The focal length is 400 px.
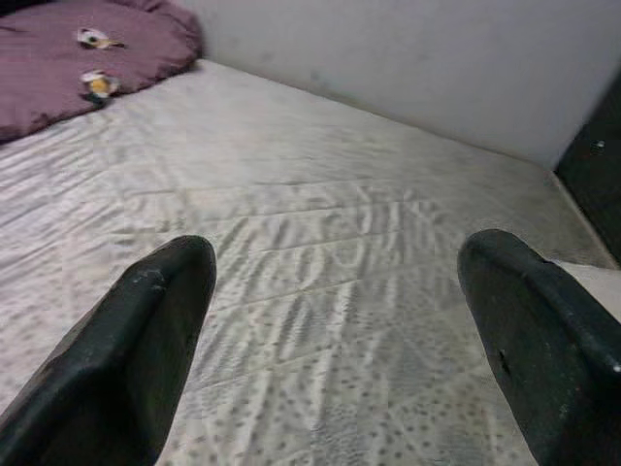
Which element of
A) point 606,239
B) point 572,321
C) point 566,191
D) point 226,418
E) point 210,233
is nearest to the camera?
point 572,321

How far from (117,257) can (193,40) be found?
0.98 meters

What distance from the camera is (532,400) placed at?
7.2cm

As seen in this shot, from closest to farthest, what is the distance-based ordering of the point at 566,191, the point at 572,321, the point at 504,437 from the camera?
the point at 572,321 < the point at 504,437 < the point at 566,191

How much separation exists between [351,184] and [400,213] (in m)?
0.13

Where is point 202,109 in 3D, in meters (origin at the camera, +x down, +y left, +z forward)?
(-0.318, 0.285, 1.018)

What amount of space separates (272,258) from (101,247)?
0.25m

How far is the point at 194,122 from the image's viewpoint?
94.6 cm

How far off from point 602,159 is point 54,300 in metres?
1.24

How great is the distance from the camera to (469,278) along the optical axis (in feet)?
0.32

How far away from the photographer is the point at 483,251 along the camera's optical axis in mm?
91

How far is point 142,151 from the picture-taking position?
2.592 feet

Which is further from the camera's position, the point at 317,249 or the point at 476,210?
the point at 476,210

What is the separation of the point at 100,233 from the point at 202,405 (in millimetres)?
316

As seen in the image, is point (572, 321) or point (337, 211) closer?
point (572, 321)

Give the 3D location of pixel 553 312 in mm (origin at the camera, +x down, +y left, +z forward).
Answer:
(13, -40, 65)

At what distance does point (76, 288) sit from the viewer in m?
0.50

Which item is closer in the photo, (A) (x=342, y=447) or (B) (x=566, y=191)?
(A) (x=342, y=447)

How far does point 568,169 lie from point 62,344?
4.534 feet

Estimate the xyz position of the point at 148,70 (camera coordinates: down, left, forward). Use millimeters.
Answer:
(-442, 447, 1074)

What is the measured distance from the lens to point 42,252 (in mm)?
530

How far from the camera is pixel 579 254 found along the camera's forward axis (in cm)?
86.7

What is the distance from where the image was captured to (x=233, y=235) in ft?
2.13
